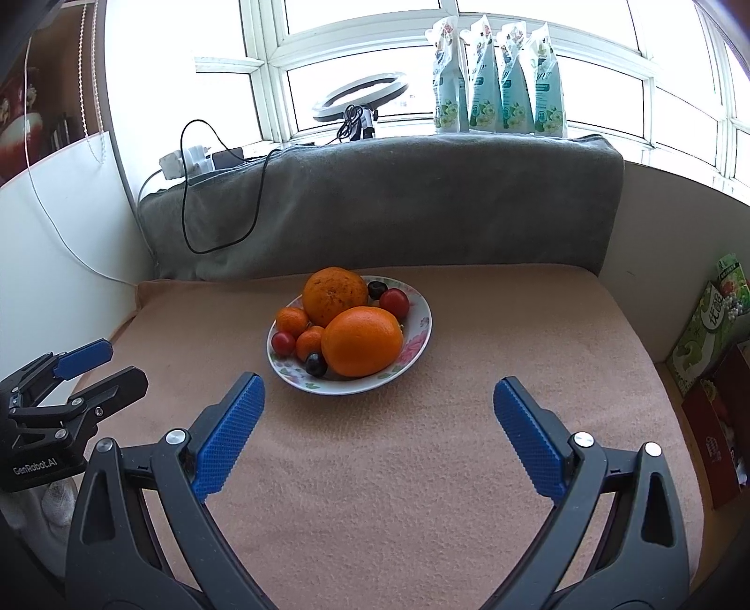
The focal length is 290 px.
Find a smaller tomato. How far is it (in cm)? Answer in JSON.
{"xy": [394, 301], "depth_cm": 30.8}
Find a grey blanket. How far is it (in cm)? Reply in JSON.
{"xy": [462, 198], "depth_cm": 33.1}
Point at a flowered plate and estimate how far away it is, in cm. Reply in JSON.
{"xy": [417, 324], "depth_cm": 29.8}
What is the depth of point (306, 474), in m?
0.198
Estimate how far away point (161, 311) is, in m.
0.438
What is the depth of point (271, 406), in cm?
26.3
